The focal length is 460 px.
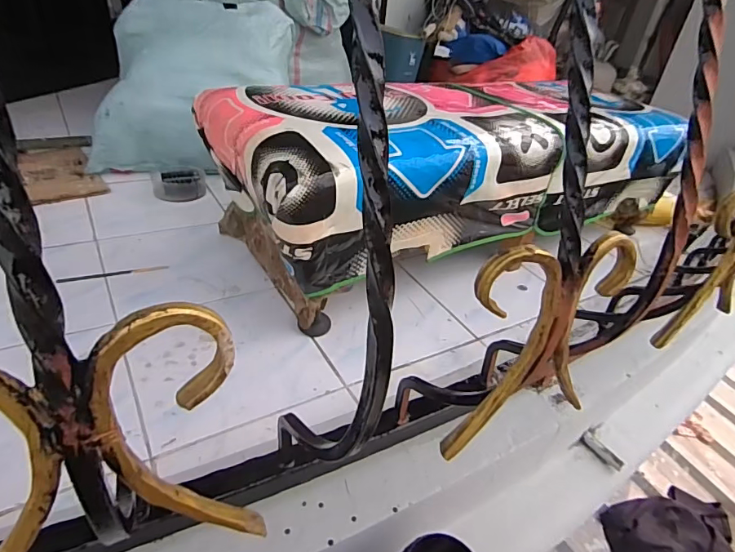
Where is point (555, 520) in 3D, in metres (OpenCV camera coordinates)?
(0.264, 0.342, 0.645)

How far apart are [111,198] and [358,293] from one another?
73.8 cm

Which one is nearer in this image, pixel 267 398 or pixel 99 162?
pixel 267 398

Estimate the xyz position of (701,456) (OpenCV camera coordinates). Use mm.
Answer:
(1472, 791, 2024)

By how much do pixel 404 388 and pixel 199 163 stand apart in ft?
3.512

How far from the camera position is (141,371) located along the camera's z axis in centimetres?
73.3

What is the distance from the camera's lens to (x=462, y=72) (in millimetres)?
1933

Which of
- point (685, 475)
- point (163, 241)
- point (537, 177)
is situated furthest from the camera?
point (685, 475)

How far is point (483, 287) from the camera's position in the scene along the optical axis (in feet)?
0.851

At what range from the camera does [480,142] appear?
2.674 feet

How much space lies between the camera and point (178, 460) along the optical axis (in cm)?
62.4

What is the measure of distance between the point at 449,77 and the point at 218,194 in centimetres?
118.8

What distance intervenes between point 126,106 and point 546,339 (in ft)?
4.005

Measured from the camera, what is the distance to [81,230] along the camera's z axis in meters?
1.025

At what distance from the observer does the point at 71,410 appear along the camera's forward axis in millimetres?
167

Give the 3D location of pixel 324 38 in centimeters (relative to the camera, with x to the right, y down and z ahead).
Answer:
(-14.9, -81.7, 158.4)

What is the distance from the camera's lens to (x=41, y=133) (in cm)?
136.7

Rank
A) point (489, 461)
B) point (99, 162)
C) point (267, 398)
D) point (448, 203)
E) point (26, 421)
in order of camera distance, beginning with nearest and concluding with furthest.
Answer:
point (26, 421) → point (489, 461) → point (267, 398) → point (448, 203) → point (99, 162)

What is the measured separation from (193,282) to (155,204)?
42.3cm

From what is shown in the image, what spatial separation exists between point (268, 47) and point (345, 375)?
976 millimetres

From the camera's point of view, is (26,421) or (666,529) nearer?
(26,421)

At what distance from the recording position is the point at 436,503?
55.2cm

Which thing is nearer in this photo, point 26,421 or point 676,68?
point 26,421
